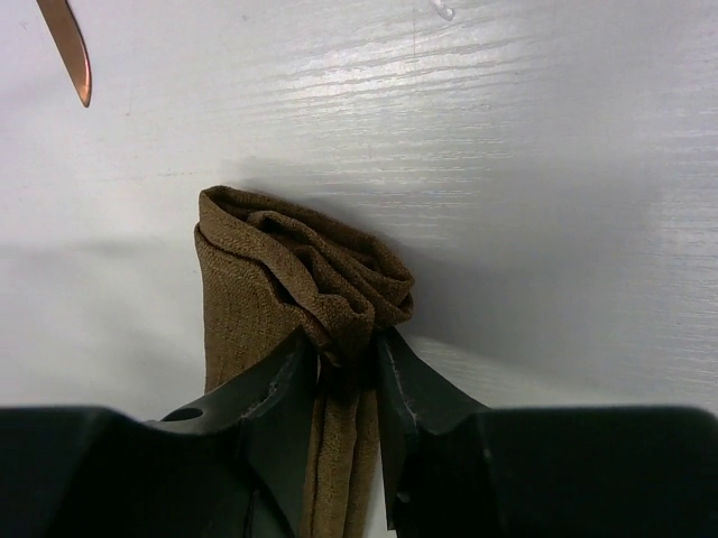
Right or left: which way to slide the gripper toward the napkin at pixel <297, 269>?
Left.
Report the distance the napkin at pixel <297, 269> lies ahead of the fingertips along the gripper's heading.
8 millimeters.
